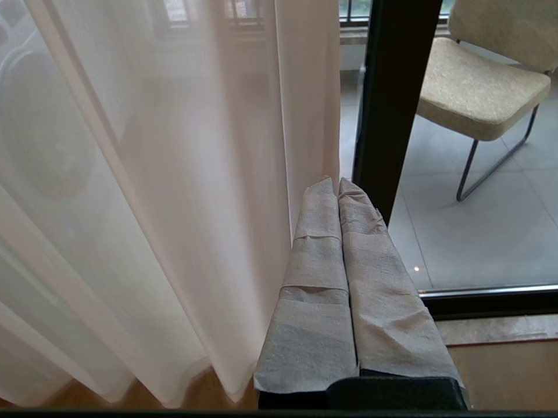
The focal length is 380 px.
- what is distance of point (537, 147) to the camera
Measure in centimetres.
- 154 cm
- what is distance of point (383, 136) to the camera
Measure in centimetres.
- 63 cm
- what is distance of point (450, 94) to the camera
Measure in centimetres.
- 125 cm
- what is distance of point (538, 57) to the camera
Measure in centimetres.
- 129 cm
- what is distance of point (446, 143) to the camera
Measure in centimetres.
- 158 cm
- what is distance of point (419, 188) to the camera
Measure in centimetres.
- 142 cm
